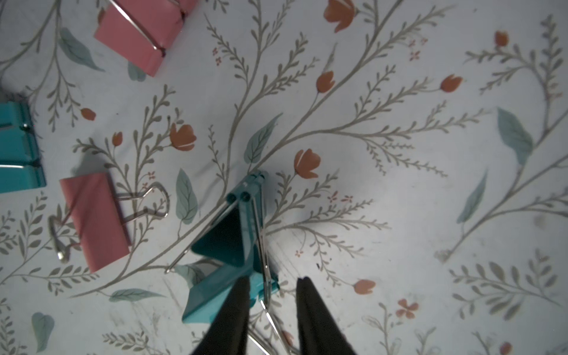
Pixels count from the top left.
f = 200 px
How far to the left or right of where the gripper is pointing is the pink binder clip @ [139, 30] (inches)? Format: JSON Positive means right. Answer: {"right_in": -2.7}
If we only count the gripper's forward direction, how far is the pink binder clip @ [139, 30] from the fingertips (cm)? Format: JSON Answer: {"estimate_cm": 5.6}
